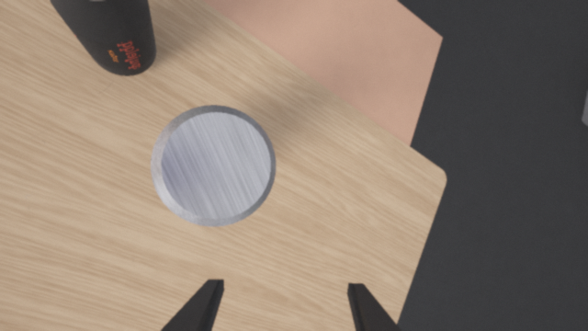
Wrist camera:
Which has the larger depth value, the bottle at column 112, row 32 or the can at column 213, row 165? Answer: bottle
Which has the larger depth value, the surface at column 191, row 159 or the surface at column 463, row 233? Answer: surface at column 463, row 233
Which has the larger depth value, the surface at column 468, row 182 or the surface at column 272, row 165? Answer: surface at column 468, row 182
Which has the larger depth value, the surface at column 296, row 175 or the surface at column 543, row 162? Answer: surface at column 543, row 162
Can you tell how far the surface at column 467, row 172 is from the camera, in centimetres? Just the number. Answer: 129.6
